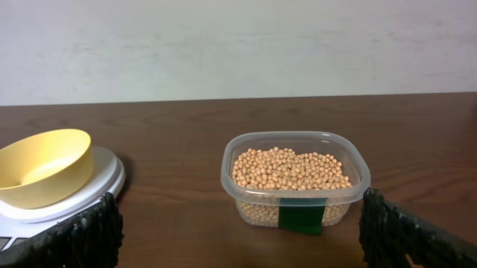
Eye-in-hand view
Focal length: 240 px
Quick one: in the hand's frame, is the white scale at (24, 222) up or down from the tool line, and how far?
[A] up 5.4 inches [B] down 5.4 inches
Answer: [B]
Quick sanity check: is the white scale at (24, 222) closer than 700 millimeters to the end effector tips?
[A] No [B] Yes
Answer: [B]
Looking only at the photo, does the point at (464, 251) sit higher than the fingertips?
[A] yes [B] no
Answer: [B]
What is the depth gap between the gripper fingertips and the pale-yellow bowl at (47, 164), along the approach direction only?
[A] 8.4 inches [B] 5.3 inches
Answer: [A]
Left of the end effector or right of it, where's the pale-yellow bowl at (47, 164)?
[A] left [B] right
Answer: [A]
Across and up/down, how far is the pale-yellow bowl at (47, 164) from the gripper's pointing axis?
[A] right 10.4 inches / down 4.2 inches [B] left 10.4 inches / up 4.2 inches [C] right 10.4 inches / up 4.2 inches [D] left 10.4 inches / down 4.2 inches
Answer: [D]
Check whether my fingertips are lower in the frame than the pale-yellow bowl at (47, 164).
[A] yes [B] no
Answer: [A]
